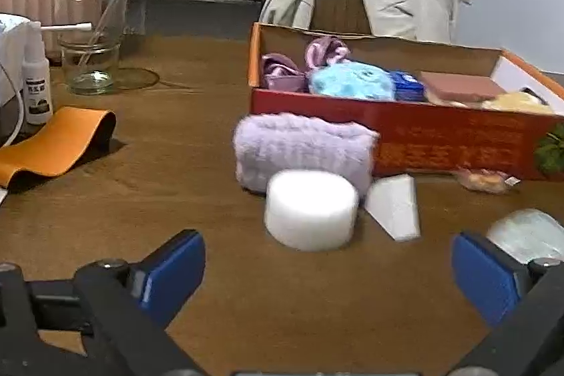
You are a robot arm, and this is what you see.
**Question:** Ignore everything else; how wide is the white round sponge located at (311, 210)? Answer in millimeters.
**Answer:** 60 millimeters.

**Question:** Distance from the light blue plush toy located at (352, 80) to the white round sponge located at (311, 210)? Answer in millimeters.
**Answer:** 224 millimeters.

